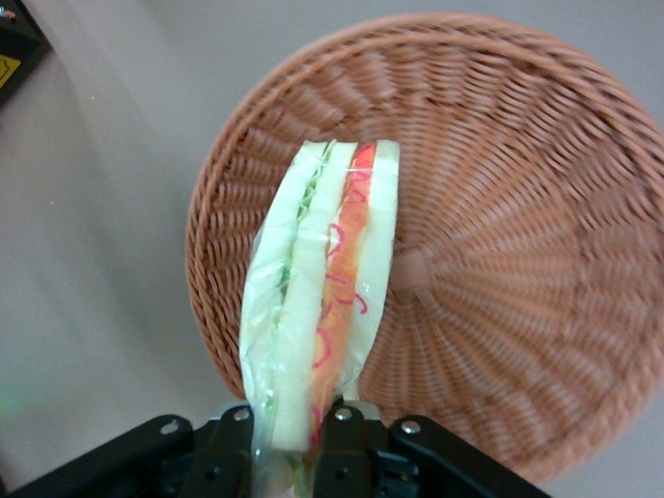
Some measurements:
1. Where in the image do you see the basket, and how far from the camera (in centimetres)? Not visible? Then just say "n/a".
<498, 239>, 26 centimetres
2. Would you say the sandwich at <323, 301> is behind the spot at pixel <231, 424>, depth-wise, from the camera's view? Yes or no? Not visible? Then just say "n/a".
Yes
